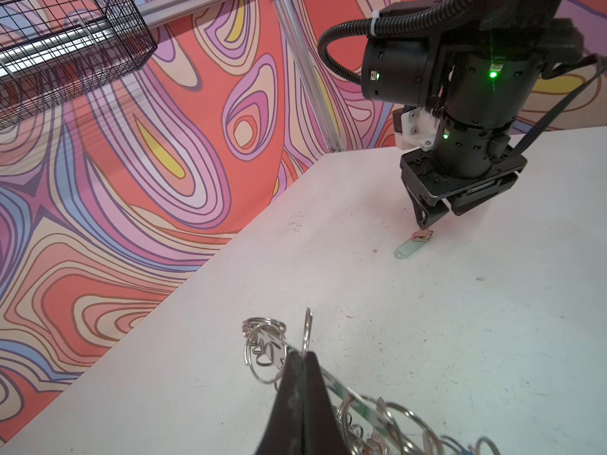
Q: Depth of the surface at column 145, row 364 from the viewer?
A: 0.431 m.
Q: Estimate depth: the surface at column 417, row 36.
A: 0.186 m.
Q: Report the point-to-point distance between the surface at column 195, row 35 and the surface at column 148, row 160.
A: 0.290 m.
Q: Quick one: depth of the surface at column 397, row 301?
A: 0.311 m.
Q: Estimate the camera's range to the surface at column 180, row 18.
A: 0.553 m.
